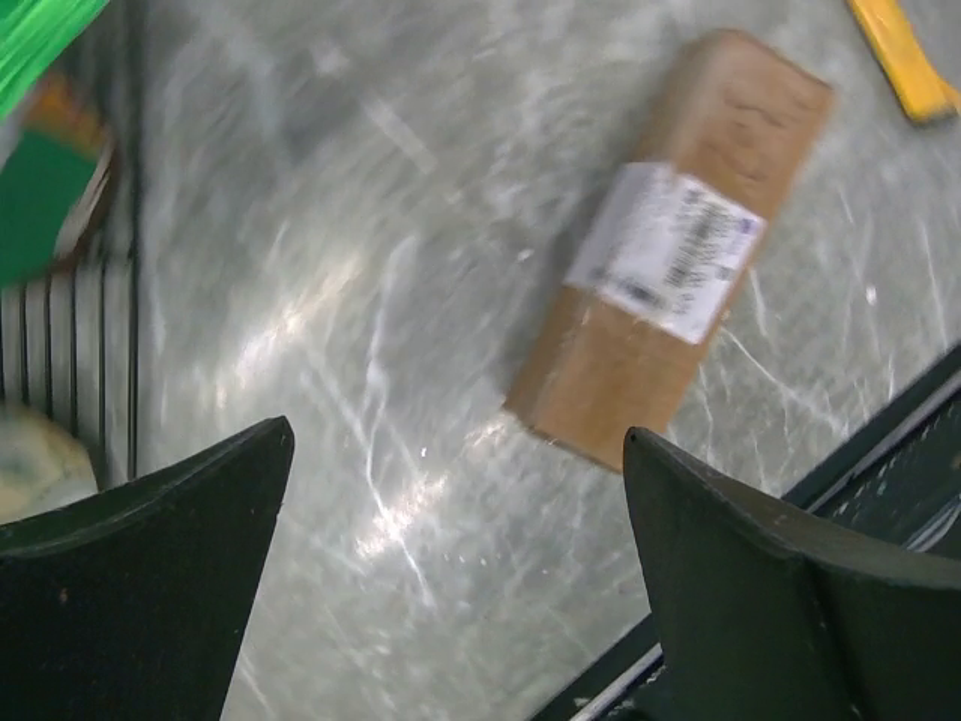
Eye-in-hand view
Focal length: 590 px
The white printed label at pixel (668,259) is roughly 7.9cm across.
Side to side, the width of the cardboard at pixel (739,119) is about 8.4cm.
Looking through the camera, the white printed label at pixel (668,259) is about 30.9cm away.
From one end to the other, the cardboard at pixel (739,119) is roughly 22.9cm.
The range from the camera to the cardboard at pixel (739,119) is 30.0cm.
